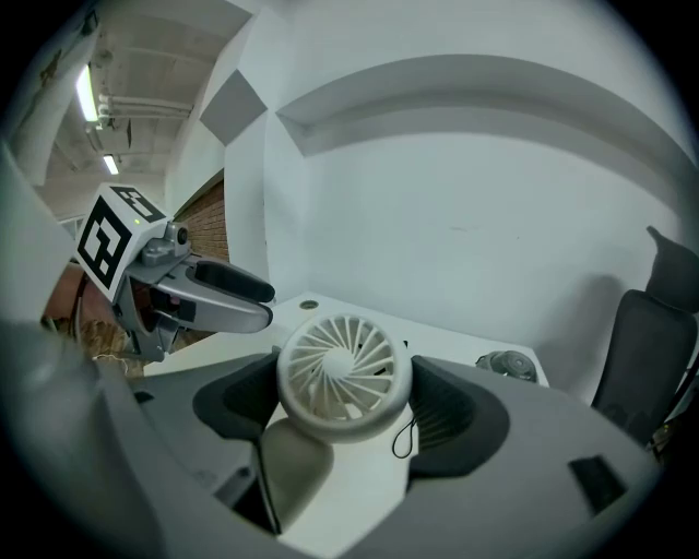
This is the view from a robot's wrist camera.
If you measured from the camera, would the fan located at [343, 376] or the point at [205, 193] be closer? the fan located at [343, 376]
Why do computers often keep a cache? A cache keeps frequently used data close at hand so the computer can get it faster than from slower storage.
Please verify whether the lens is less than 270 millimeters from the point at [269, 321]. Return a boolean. true
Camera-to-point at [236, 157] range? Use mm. ~572 millimeters
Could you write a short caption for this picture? A gripper holds a small white fan above a white table while a second gripper with a marker cube waits nearby.
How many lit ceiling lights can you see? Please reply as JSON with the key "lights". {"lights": 2}
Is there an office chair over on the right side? Yes, a dark one.
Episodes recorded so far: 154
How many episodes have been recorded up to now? 154 episodes have been recorded so far.
